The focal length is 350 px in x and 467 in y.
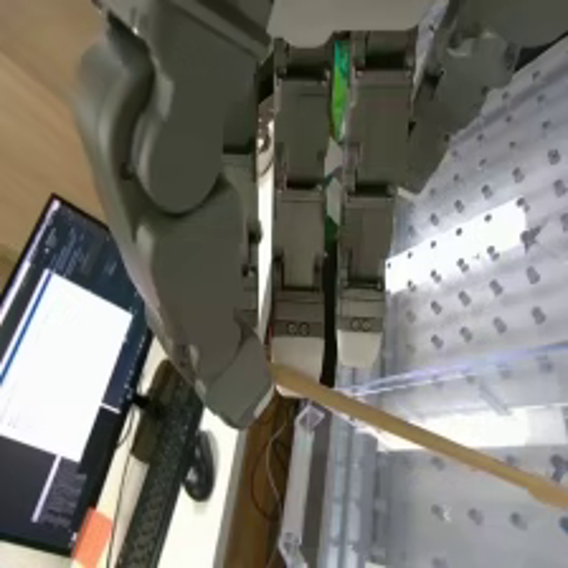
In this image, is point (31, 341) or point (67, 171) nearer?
point (31, 341)

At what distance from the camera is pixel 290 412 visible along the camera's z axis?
64.21 inches

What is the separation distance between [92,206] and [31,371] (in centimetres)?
188.5

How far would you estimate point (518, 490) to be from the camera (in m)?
0.21

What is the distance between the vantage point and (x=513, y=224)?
11.04 inches

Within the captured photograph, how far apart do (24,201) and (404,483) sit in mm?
2614

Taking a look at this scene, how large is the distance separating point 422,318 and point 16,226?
254.1 cm

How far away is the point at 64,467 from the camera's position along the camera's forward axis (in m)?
0.77

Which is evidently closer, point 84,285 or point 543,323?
point 543,323

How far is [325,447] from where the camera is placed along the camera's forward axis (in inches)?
12.36

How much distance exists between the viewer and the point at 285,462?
1.55 m

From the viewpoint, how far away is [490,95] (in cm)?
34.7

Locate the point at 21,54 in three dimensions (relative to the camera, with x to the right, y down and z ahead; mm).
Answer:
(-1873, -1212, 2432)

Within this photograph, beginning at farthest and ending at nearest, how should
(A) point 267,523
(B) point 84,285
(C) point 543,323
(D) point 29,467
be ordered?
1. (A) point 267,523
2. (B) point 84,285
3. (D) point 29,467
4. (C) point 543,323

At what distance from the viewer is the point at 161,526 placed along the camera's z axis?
662mm

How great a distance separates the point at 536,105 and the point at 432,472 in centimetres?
25.3

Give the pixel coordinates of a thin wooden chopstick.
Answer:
(437,442)

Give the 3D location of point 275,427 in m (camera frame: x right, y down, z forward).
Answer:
(-0.061, 0.527, 1.680)
